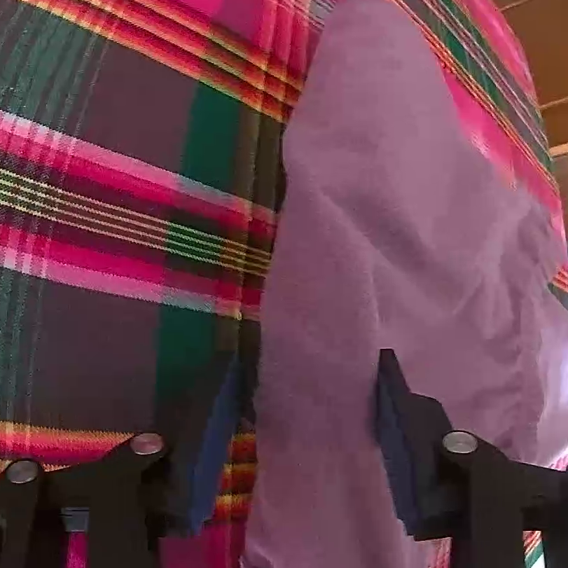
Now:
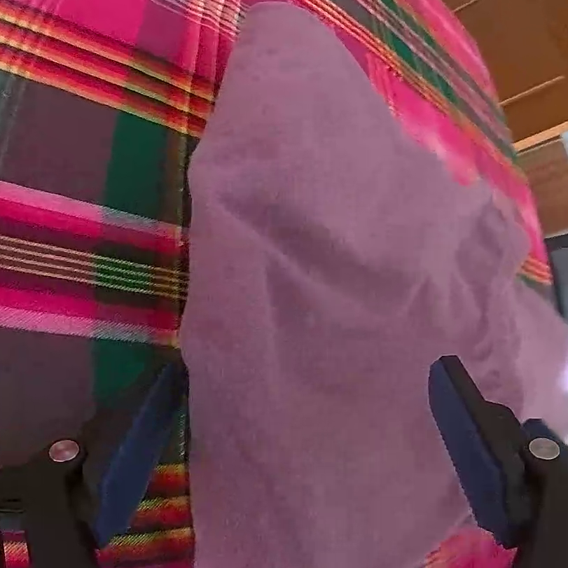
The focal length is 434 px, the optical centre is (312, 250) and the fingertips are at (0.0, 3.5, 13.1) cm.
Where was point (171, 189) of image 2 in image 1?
[244, 165]
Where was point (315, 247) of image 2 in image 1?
[394, 240]
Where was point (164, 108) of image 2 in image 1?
[241, 83]
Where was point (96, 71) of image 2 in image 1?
[176, 40]
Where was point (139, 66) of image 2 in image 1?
[218, 40]
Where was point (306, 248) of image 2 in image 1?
[387, 240]
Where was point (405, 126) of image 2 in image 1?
[460, 125]
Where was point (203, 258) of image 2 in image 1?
[292, 240]
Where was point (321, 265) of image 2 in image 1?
[397, 258]
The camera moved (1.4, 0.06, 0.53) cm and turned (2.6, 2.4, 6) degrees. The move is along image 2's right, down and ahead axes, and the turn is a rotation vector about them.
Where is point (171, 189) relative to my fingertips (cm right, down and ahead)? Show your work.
Match in image 1: (244, 165)
Lens distortion: too large to triangulate
Estimated depth ≈ 12.6 cm
Right of the camera ≈ -4.3 cm
Down from the camera ≈ -1.9 cm
From the fingertips = (right, down, depth) − fingertips = (-4.3, -1.9, 12.6) − (0.0, 3.5, 13.1) = (-4.3, -5.4, -0.5) cm
Would the fingertips close on that exact spot? no
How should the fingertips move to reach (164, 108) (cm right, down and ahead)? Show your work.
Match in image 1: (241, 83)
Lens distortion: too large to triangulate
Estimated depth ≈ 13.2 cm
Right of the camera ≈ -4.9 cm
Down from the camera ≈ -4.7 cm
From the fingertips = (right, down, depth) − fingertips = (-4.9, -4.7, 13.2) − (0.0, 3.5, 13.1) = (-4.9, -8.2, 0.1) cm
Would the fingertips close on that exact spot? no
